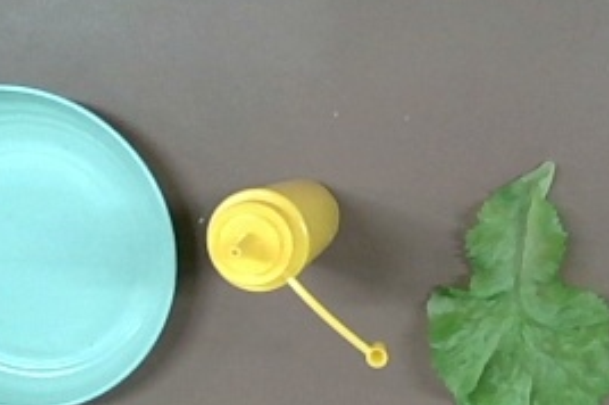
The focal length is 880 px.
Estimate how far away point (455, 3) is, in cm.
51.7
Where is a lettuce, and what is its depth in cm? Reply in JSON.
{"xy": [528, 321], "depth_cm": 54.1}
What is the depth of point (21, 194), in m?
0.540
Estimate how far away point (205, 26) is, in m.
0.523
